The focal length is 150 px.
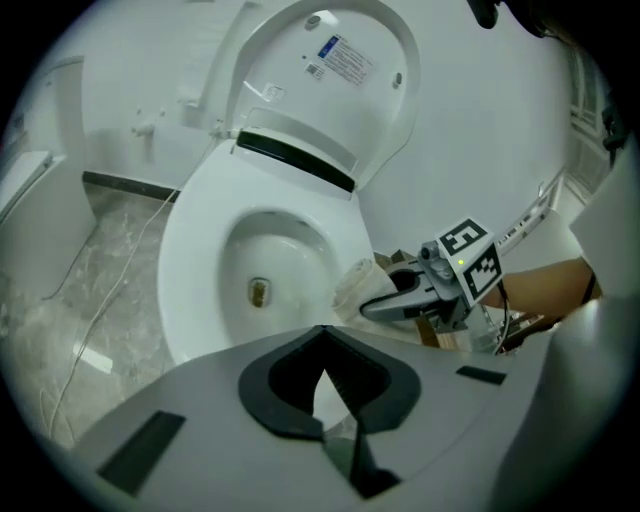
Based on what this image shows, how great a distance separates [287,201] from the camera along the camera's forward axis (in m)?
0.292

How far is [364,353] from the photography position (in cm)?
6.7

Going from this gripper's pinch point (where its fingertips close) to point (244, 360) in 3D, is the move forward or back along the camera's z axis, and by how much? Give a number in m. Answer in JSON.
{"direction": "back", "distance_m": 0.050}

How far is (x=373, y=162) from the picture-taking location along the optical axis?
380 mm

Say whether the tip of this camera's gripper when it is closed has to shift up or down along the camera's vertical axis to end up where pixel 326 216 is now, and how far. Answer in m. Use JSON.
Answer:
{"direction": "up", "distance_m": 0.142}

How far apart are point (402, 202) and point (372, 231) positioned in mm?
253

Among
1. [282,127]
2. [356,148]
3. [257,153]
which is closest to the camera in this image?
[257,153]

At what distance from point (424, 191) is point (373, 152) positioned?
1.754 ft

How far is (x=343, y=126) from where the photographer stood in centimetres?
31.7

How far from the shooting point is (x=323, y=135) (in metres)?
0.326

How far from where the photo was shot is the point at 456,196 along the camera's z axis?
720 millimetres

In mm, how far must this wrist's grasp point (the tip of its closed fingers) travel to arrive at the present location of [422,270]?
154

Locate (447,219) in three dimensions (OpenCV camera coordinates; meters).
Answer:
(0.897, -0.257, 0.873)

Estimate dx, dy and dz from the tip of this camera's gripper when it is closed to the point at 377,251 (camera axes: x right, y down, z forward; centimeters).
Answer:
(41.5, -8.4, 98.4)

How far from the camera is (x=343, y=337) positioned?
8.8cm

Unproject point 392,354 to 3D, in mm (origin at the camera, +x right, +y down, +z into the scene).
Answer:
(37, 52, 66)

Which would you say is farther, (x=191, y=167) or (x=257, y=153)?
(x=191, y=167)

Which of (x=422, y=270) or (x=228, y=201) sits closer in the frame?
(x=422, y=270)

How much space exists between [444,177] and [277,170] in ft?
2.841

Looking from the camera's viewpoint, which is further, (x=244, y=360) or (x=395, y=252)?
(x=395, y=252)

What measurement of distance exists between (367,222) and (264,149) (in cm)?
71.7

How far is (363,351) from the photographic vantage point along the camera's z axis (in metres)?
0.070

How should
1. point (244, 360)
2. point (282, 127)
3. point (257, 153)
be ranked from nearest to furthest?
point (244, 360), point (257, 153), point (282, 127)

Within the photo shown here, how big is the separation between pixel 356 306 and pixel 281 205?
226 millimetres

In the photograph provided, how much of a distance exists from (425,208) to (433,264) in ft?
2.791

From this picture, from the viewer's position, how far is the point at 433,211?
0.815 meters

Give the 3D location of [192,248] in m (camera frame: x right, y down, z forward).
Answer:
(-0.164, -0.009, 0.157)
